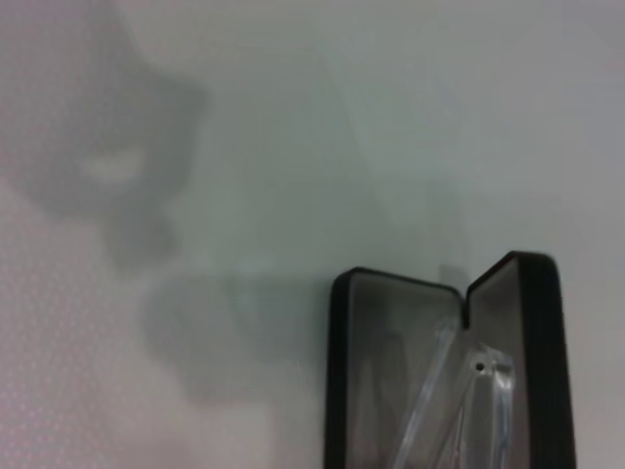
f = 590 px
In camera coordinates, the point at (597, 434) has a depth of 29.3 cm.
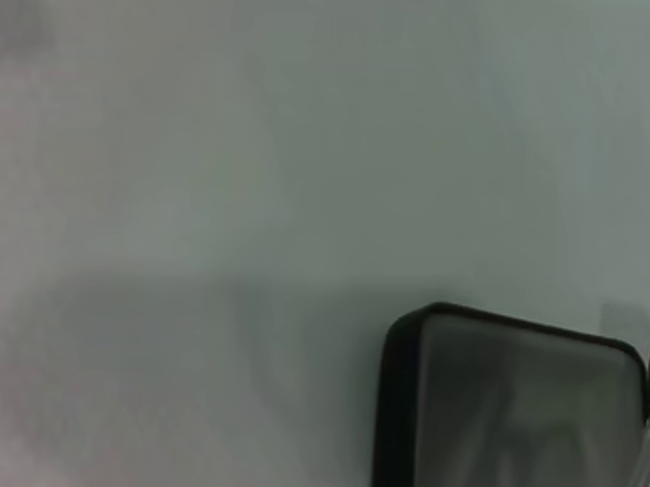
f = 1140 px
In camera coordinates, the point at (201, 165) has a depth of 23.7 cm.
